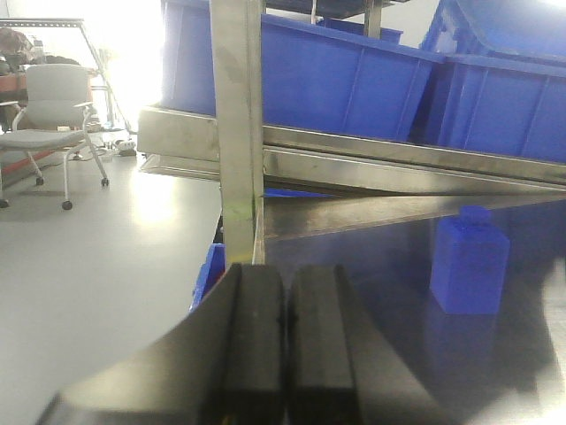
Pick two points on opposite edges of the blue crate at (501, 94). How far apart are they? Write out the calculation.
True span ~ 14.6 cm
Endpoints: (494, 152), (506, 60)
Apparent span = sqrt((506 - 494)**2 + (152 - 60)**2) = 93 px
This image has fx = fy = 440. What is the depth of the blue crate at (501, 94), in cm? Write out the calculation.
Distance from the camera = focal length * true span / apparent span = 440 * 14.6 / 93 = 69.1 cm
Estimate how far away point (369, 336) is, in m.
0.084
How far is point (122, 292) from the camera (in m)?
1.788
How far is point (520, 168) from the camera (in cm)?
70.4
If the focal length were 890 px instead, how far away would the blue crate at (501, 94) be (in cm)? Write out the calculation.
Distance from the camera = focal length * true span / apparent span = 890 * 14.6 / 93 = 139.7 cm
